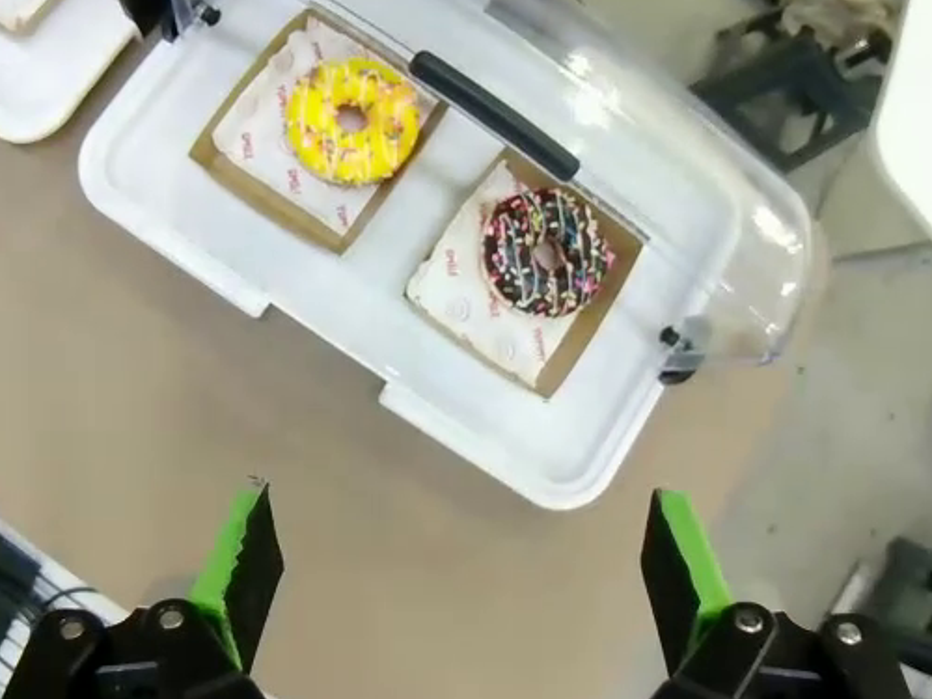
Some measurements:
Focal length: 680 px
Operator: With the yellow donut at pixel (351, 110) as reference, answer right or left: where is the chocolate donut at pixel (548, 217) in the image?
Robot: Right
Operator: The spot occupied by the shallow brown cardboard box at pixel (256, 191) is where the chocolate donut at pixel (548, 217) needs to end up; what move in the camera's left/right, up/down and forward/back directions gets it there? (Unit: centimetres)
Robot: 20.7 centimeters left, 1.9 centimeters up and 0.5 centimeters back
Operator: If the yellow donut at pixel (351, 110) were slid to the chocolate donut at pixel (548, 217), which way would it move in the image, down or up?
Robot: Down
